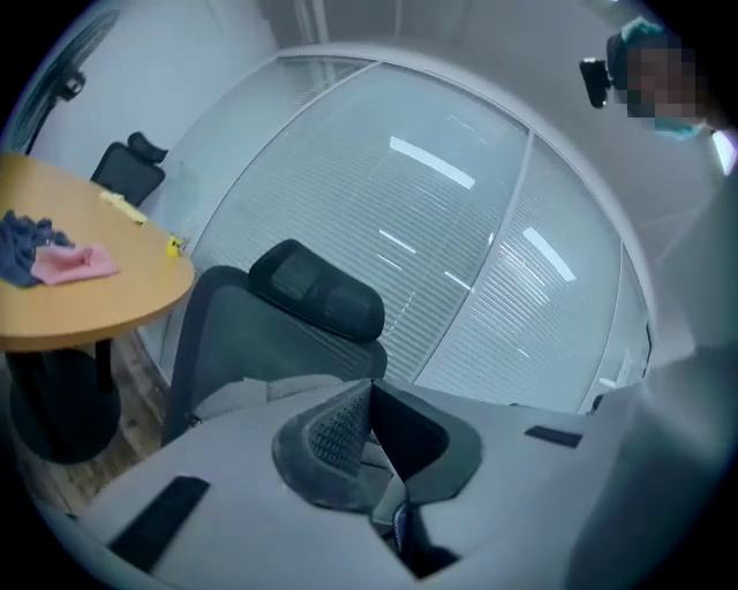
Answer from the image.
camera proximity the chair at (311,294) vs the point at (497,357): chair at (311,294)
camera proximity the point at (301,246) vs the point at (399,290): point at (301,246)
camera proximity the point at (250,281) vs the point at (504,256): point at (250,281)
